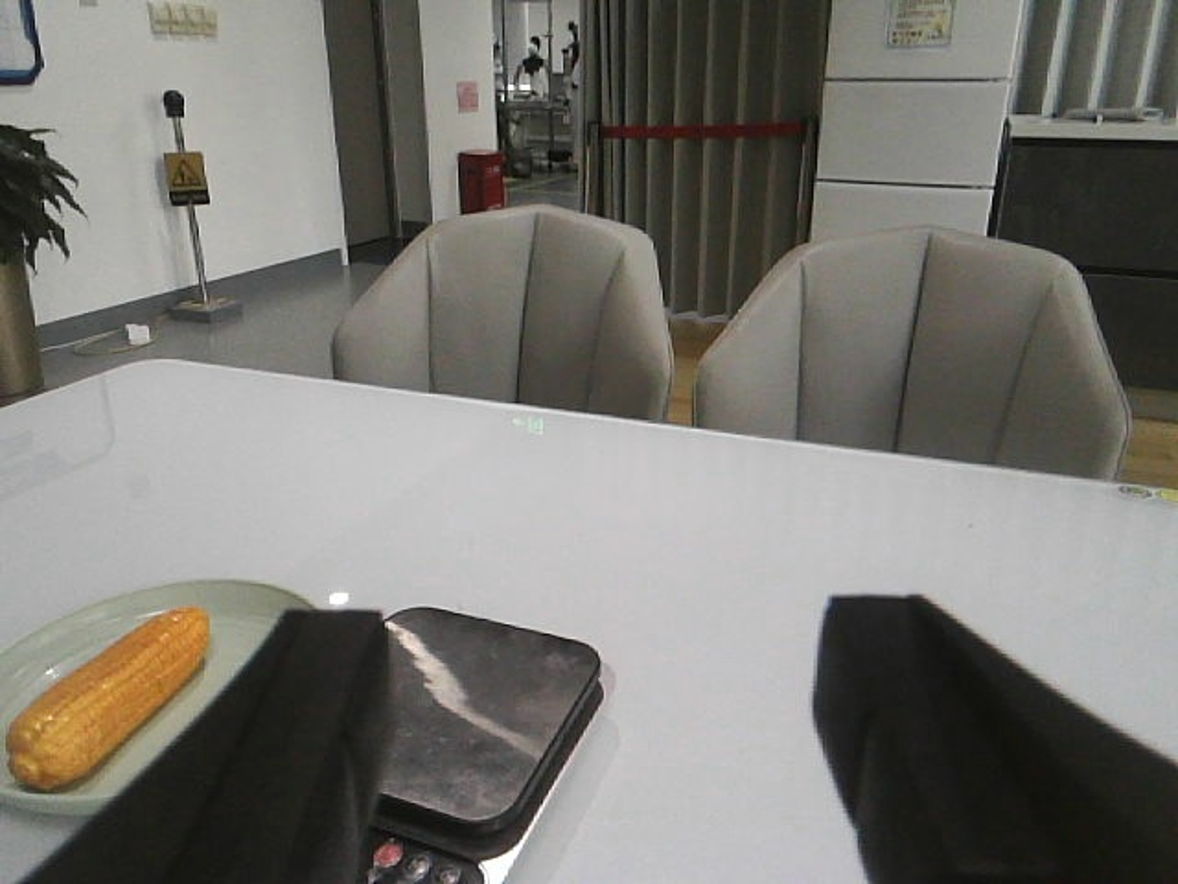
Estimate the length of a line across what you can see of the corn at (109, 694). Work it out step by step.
Physical span ~ 4.4 cm
Edges: (85, 664), (137, 727)
Span in pixels = sqrt((137 - 85)**2 + (727 - 664)**2) = 82 px
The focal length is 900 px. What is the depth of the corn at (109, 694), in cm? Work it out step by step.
Distance = focal length * physical span / span in pixels = 900 * 4.4 / 82 = 48.3 cm
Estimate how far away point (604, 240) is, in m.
1.255
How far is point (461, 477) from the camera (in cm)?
83.5
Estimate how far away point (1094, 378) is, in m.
0.972
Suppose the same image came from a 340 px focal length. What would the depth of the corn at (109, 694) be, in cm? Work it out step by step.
Distance = focal length * physical span / span in pixels = 340 * 4.4 / 82 = 18.2 cm
